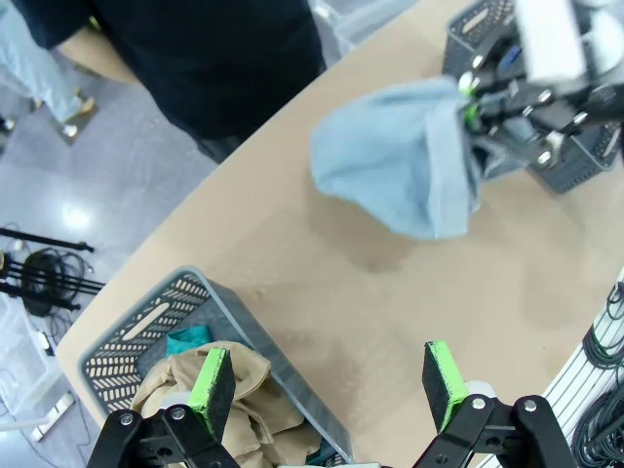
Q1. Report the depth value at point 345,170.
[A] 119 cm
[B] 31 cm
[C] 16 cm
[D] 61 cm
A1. [B]

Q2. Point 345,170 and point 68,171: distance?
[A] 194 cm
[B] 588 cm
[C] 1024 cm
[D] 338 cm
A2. [A]

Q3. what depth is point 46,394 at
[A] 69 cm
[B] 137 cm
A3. [B]

